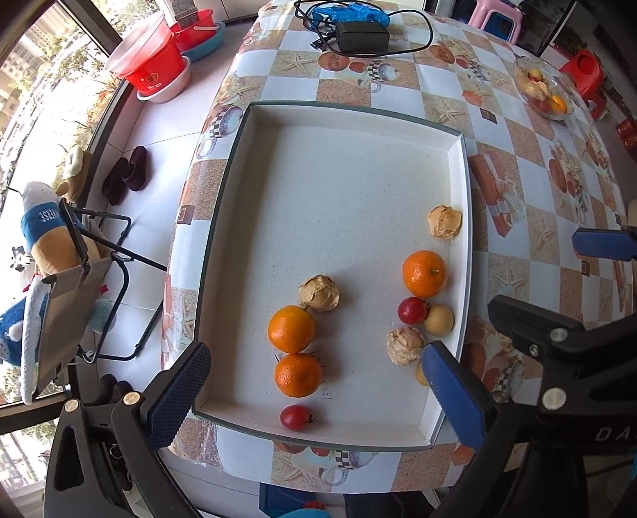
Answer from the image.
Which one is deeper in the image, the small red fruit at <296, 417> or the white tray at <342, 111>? the white tray
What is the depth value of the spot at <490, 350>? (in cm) approximately 19.2 cm
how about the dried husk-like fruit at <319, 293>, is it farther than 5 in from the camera yes
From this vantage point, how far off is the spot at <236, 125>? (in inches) approximately 9.1 in
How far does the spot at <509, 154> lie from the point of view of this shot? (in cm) approximately 22.2 cm
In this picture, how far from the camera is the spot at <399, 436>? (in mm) approximately 171 mm
